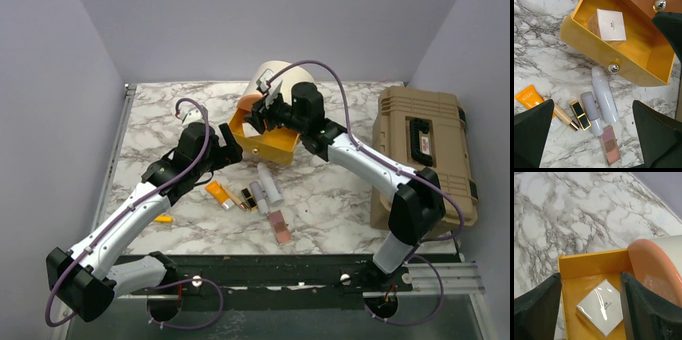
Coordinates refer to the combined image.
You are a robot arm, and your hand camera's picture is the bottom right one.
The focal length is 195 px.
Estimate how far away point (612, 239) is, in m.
0.488
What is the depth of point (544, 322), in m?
0.096
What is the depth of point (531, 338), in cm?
7.8
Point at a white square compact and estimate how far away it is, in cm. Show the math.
Location: (600, 308)
Edges: (589, 292), (620, 322)
Apparent size = sqrt((620 - 589)^2 + (322 - 292)^2) = 43 px
Physical size ≈ 5.5 cm
Depth = focal length * physical size / apparent size = 195 * 5.5 / 43 = 24.9 cm
